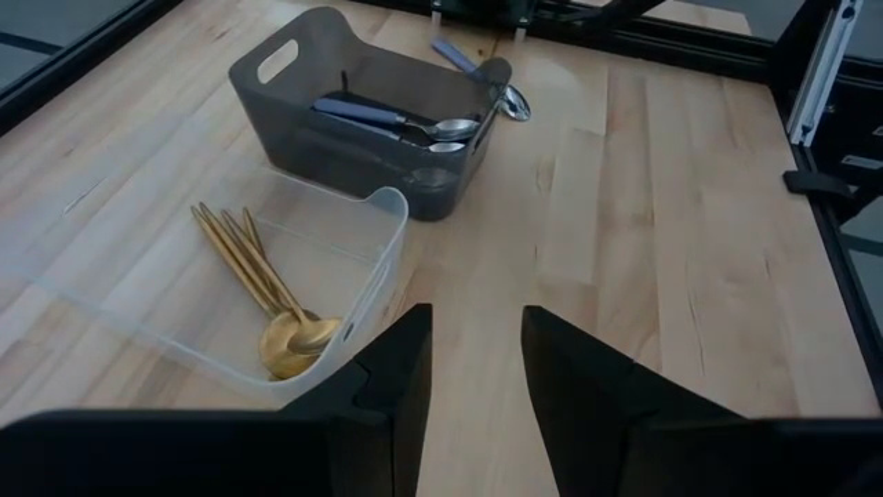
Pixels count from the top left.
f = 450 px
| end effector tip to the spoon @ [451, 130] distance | 33 centimetres |
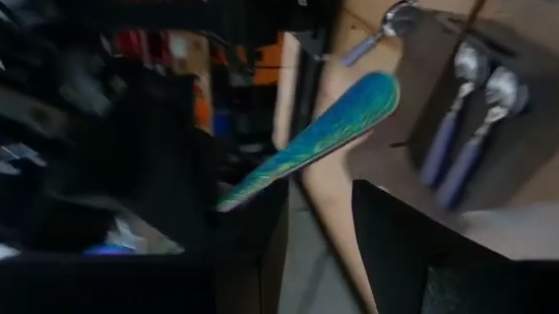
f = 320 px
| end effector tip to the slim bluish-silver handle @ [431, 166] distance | 26 centimetres |
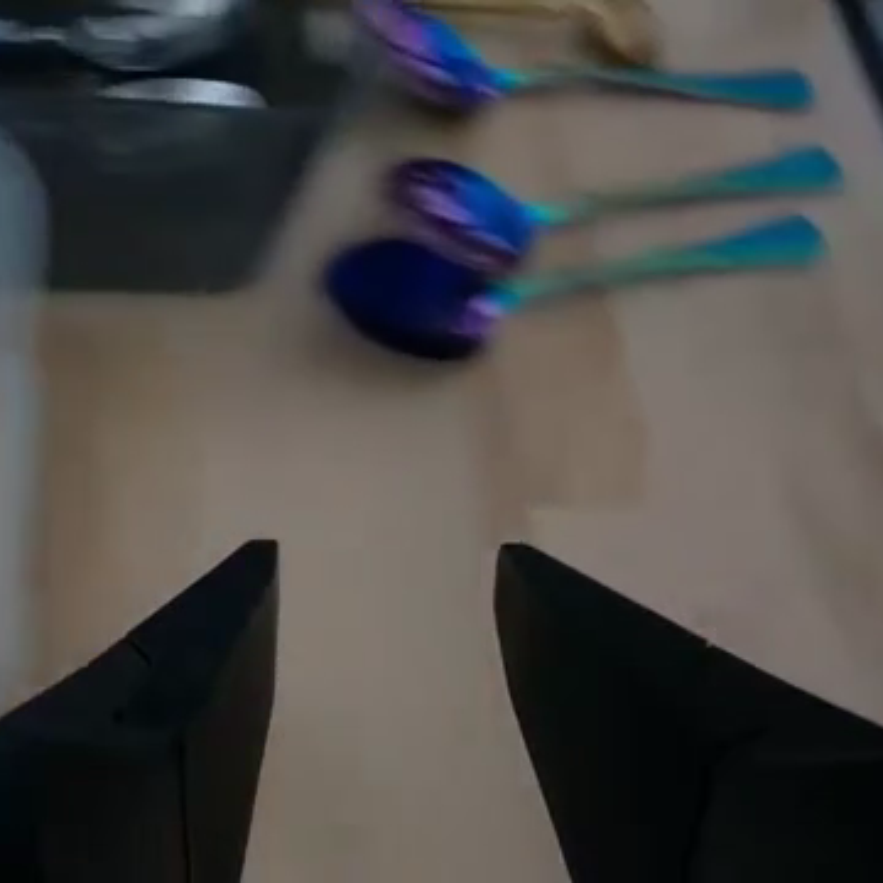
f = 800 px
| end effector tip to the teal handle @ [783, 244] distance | 25 centimetres |
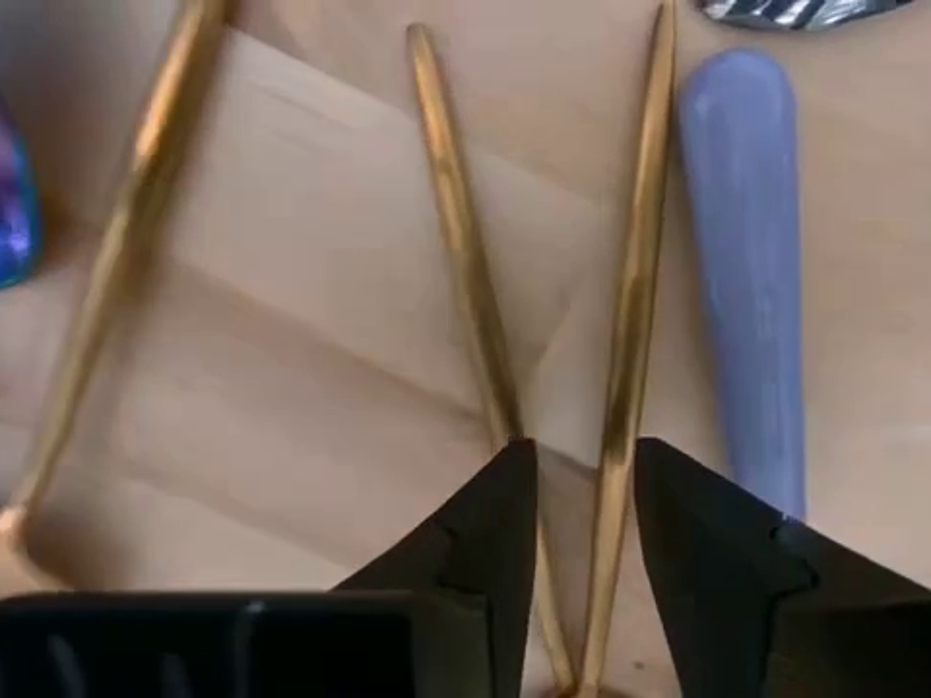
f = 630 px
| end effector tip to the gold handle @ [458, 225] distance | 5 centimetres |
